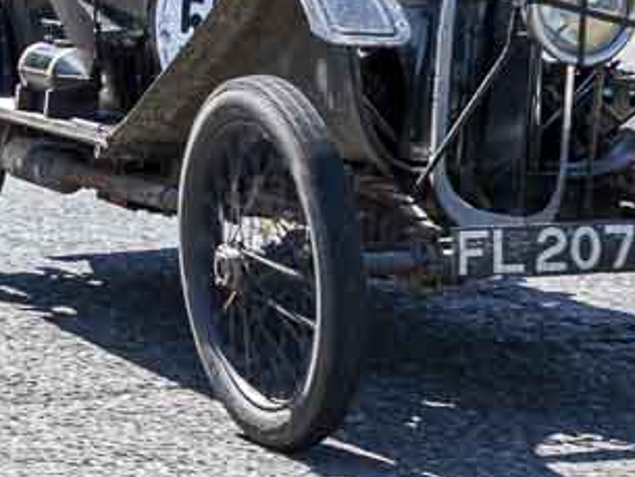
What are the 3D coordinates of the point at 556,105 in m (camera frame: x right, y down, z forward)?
(0.55, -0.31, 5.30)

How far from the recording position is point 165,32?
586 centimetres

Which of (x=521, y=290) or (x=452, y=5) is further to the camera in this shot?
(x=521, y=290)

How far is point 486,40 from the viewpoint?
526 centimetres

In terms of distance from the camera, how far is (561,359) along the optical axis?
5.75 meters

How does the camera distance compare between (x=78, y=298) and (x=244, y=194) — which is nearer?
(x=244, y=194)

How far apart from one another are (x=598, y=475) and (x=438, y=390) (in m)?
0.85

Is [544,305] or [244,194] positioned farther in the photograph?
[544,305]

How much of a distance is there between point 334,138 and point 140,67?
112 cm

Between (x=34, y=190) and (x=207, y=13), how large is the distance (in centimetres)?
303

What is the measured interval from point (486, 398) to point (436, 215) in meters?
0.47

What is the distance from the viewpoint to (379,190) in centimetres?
516

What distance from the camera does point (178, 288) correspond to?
6.68m

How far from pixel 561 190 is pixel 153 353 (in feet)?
3.89

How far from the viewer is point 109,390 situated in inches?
210

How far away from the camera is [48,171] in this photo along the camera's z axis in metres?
6.17

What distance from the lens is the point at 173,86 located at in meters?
5.39

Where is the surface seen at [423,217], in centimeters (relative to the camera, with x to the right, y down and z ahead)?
(23, -5, 501)

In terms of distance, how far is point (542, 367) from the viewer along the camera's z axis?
5646 millimetres

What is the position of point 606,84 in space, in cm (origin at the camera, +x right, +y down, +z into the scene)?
(69, -37, 547)

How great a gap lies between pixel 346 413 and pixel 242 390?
0.34m
